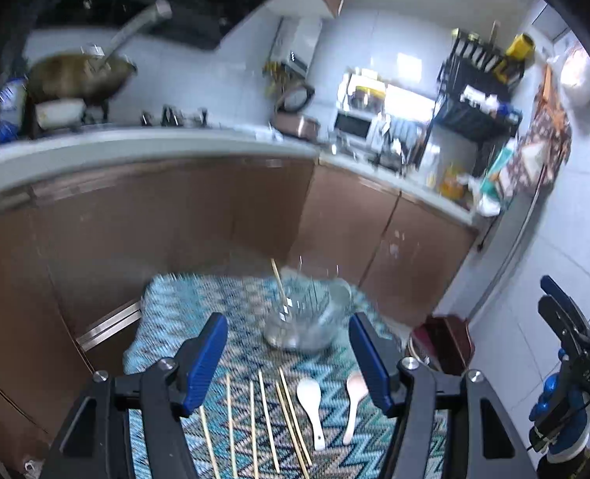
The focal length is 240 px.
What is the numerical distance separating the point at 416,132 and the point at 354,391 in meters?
1.46

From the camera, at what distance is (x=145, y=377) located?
0.207 ft

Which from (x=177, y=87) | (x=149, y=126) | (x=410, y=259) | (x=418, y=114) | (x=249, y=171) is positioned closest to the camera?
(x=149, y=126)

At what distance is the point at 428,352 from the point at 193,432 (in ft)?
2.94

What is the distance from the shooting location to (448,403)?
0.06 metres

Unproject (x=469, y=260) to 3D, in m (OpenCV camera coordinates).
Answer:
(0.852, 0.089, 0.942)

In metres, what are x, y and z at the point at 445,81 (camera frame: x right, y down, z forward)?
(0.782, -0.838, 0.859)

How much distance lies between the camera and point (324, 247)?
1316 mm

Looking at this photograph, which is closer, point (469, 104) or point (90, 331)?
point (90, 331)

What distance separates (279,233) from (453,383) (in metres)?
1.09

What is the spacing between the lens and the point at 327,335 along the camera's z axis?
451mm

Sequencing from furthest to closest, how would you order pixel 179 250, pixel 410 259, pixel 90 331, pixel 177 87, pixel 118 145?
pixel 410 259 → pixel 177 87 → pixel 179 250 → pixel 90 331 → pixel 118 145

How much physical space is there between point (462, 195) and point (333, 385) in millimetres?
1482

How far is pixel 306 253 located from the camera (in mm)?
1375

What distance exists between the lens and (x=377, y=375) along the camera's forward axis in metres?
0.08

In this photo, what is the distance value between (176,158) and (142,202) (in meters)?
0.11

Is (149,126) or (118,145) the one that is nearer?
(118,145)

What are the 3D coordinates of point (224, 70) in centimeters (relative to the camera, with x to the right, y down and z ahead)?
(-37.0, -91.8, 101.2)

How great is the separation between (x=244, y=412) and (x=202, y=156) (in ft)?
1.73

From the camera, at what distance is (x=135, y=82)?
64.3 centimetres

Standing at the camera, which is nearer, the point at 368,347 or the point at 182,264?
the point at 368,347

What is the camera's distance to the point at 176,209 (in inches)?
19.67

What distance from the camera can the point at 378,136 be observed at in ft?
4.82
